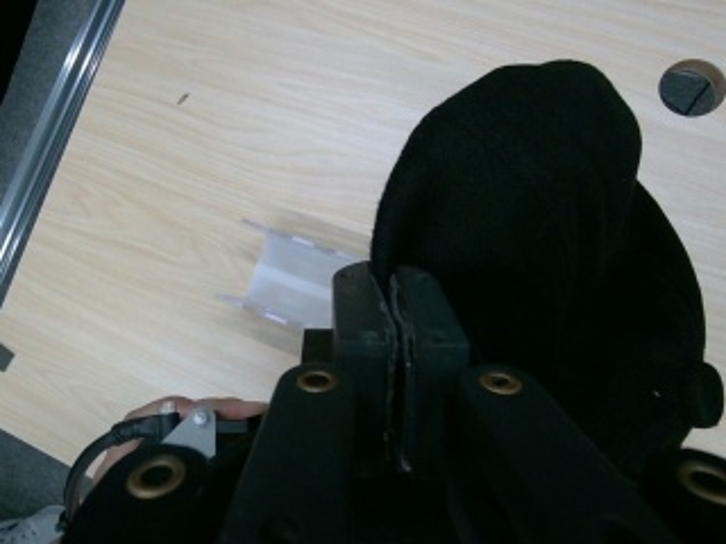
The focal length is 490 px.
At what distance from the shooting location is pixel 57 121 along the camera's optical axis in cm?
116.4

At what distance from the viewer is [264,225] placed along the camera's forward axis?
0.453 meters

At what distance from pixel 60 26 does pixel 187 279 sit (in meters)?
1.139

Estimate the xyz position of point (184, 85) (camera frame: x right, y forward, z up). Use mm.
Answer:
(-179, 484, 188)

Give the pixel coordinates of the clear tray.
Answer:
(296, 282)

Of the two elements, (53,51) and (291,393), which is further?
(53,51)

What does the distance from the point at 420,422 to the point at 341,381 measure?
1.9cm

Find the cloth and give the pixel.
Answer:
(541, 227)

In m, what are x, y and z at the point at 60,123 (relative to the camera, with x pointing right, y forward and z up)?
(-0.742, 1.164, 0.364)

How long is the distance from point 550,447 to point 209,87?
0.497 metres

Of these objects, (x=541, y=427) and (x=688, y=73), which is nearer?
(x=541, y=427)

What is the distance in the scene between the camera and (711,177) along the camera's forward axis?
1.334 ft

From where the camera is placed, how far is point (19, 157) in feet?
3.911

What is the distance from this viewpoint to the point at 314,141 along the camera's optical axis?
1.503ft

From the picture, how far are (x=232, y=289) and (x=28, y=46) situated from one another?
120.7 cm

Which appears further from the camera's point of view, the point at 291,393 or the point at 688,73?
the point at 688,73

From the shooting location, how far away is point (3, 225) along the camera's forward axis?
1.165 metres

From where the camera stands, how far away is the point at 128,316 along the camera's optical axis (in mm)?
468

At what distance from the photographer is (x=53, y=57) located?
3.926 ft
